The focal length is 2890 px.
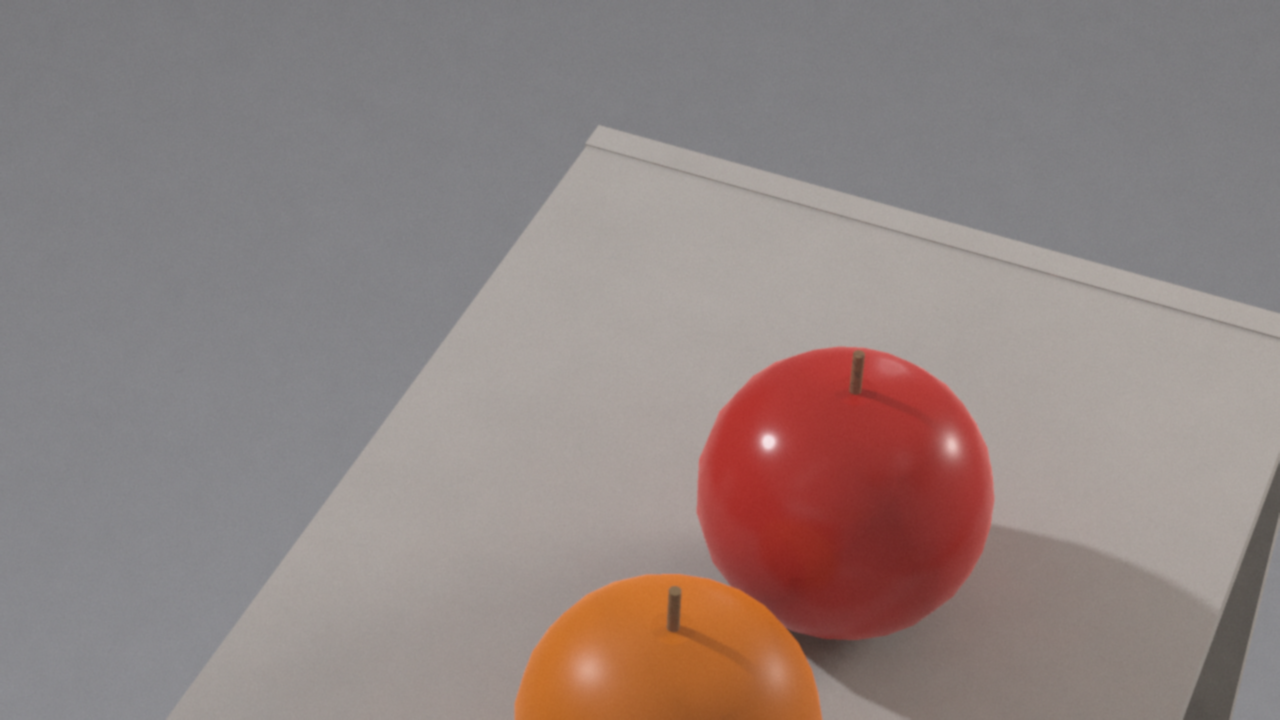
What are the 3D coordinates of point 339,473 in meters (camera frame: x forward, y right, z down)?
(2.365, -0.246, 0.093)

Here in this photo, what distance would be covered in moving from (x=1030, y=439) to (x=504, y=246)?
1931 mm

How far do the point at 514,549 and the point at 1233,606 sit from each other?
8.80 inches

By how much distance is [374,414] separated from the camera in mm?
2420

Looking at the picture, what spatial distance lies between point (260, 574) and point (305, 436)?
16.2 centimetres

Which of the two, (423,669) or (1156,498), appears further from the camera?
(1156,498)

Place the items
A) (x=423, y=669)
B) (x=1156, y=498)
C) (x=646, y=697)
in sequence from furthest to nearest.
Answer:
(x=1156, y=498)
(x=423, y=669)
(x=646, y=697)

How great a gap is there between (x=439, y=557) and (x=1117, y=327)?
183 millimetres

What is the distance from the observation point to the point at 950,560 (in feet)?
1.97

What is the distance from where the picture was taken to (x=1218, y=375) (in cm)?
69.6

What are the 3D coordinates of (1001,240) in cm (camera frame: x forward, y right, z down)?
(73.2, 9.2, -3.0)

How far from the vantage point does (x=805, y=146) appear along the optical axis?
8.916ft

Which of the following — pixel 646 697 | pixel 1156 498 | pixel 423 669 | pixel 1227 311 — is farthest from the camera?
pixel 1227 311

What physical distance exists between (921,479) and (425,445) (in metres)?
0.13

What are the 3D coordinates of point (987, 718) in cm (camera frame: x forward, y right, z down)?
(61.1, 7.4, 7.6)

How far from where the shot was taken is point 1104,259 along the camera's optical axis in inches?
102.49

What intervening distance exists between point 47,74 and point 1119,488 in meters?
2.23

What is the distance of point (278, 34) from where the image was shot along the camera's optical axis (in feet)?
9.29

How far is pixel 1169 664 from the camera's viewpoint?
0.62 meters

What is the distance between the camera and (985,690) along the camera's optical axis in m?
0.62

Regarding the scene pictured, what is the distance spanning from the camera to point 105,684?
2184 millimetres

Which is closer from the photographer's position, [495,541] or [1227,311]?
[495,541]
